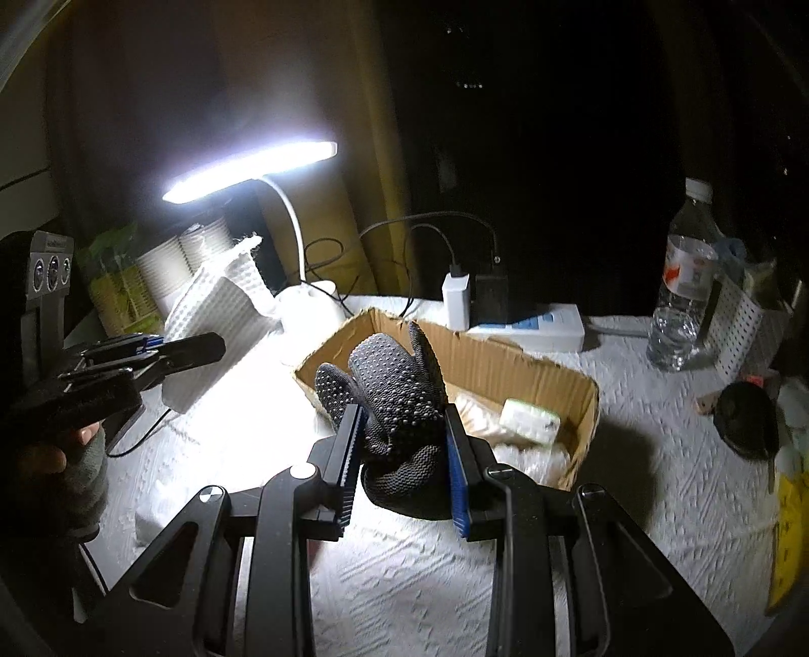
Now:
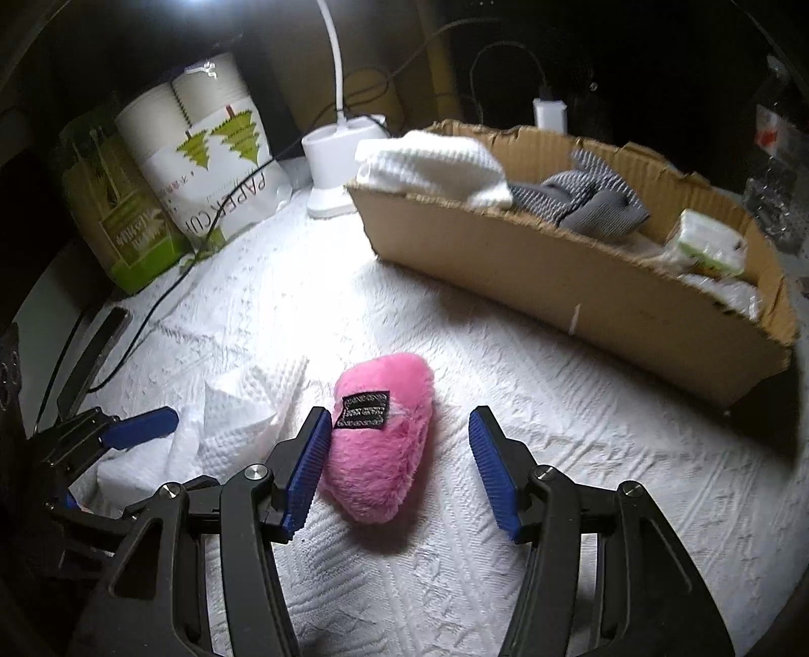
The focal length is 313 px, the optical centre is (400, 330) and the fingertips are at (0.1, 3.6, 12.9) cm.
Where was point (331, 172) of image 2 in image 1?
[295, 326]
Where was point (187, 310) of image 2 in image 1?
[190, 418]
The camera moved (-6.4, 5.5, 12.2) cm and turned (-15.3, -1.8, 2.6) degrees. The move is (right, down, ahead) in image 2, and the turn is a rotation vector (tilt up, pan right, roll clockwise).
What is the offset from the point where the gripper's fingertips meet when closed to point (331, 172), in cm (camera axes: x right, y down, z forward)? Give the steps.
In image 1: (295, 326)
Lens distortion: too large to triangulate
Estimated depth: about 28.9 cm
Right of the camera: about -7.1 cm
Down from the camera: about -16.4 cm
Offset = (right, down, depth) - fingertips = (-7.1, -16.4, 28.9) - (0.1, 3.6, 12.9) = (-7.2, -20.0, 16.0) cm
Between the fingers? no
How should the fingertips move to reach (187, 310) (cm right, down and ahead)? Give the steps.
In image 1: (190, 418)
Lens distortion: too large to triangulate
Estimated depth: about 24.5 cm
Right of the camera: about -20.0 cm
Down from the camera: about -1.9 cm
Offset = (right, down, depth) - fingertips = (-20.0, -1.9, 24.5) - (0.1, 3.6, 12.9) = (-20.1, -5.5, 11.6) cm
Between the fingers? no
